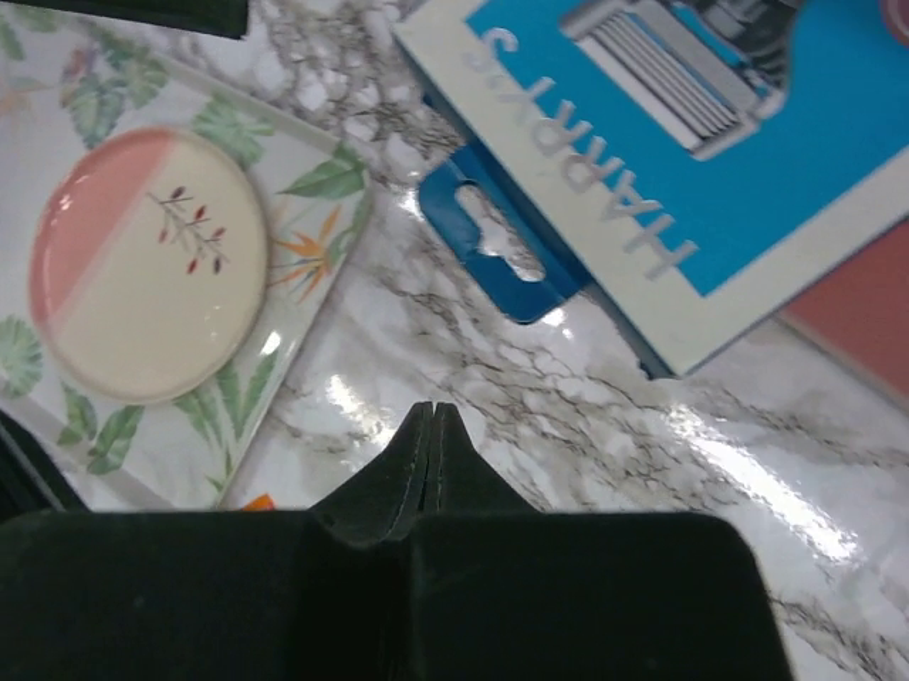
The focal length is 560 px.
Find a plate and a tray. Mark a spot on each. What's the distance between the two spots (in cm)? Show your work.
Plate: pixel (148, 284), depth ~ 41.7 cm
Tray: pixel (307, 212), depth ~ 40.0 cm
Difference across the image ~ 13.5 cm
Depth difference = 41.7 - 40.0 = 1.7 cm
Distance = sqrt(difference across the image**2 + depth difference**2) = sqrt(13.5**2 + 1.7**2) = 13.6 cm
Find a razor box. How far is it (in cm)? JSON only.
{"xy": [682, 129], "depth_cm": 12.2}
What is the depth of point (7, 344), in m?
0.463
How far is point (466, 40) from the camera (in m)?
0.136
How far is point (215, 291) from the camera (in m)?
0.403
